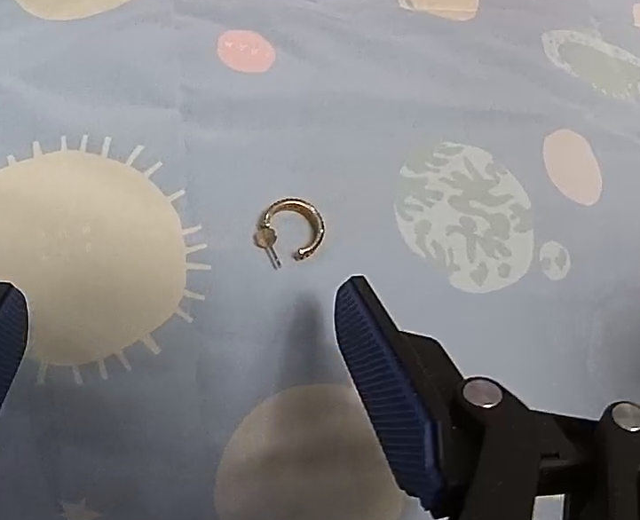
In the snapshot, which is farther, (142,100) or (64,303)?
(142,100)

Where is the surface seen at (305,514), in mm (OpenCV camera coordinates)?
(0, 65, 129)

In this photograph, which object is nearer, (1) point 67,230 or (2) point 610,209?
(1) point 67,230

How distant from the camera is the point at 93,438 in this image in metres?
0.12

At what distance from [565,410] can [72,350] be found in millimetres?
145

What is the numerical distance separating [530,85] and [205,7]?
0.13m

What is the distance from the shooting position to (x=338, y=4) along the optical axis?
18.5cm

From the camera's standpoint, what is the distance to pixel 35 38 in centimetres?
14.8

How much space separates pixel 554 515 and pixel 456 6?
0.19m

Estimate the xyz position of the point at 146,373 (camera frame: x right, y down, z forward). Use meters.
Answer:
(-0.041, 0.029, 0.129)

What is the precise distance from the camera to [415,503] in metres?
0.14

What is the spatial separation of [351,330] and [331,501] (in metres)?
0.05

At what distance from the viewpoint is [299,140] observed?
162 mm

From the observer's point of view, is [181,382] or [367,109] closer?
[181,382]

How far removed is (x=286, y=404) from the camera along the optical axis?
137mm

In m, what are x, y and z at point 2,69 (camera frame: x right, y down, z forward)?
(-0.098, -0.058, 0.142)

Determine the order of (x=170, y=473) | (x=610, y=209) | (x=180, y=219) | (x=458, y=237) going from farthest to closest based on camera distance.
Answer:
(x=610, y=209) > (x=458, y=237) > (x=180, y=219) > (x=170, y=473)

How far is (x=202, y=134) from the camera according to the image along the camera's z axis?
0.15 metres

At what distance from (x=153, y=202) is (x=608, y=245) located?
0.520ft

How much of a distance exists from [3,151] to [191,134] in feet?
0.18

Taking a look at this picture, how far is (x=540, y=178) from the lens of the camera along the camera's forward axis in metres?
0.18

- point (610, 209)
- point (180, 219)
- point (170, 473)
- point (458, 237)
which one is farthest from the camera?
point (610, 209)

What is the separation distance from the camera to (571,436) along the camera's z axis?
87 millimetres
